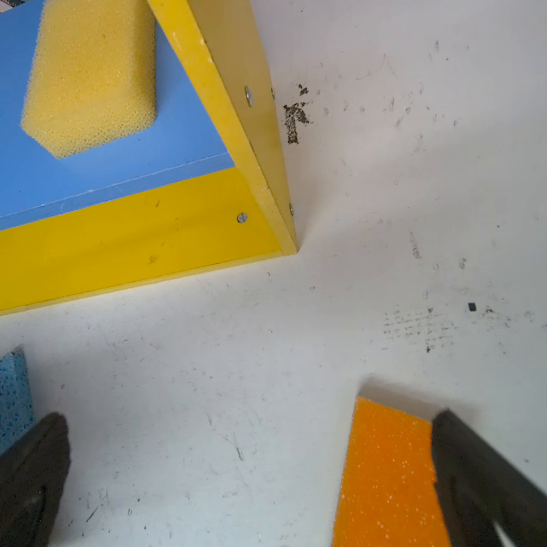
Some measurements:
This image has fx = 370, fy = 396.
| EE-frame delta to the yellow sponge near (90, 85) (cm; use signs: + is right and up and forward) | [-8.6, 6.2, 14.1] |
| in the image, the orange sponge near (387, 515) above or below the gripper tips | below |
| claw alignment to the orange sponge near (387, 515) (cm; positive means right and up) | [7.8, -14.5] |
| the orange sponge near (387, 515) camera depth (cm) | 20.9 |
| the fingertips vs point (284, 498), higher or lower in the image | higher |
